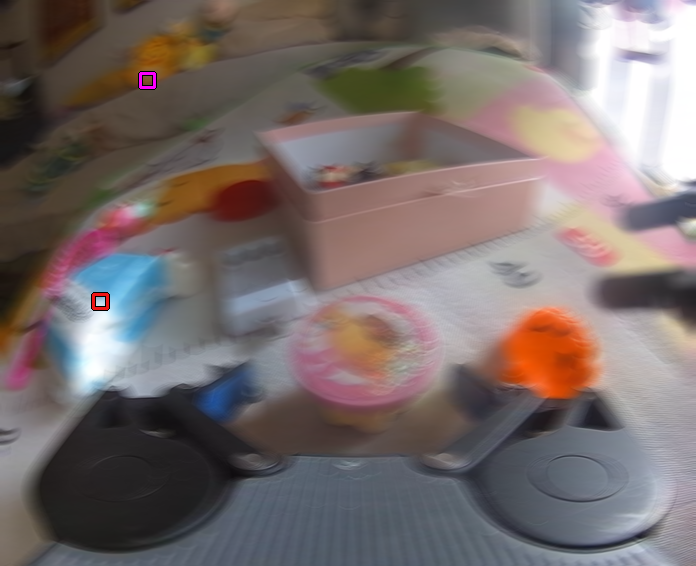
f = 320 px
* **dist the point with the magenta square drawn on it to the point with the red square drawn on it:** 60 inches
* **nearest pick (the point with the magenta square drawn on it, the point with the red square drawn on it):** The point with the red square drawn on it
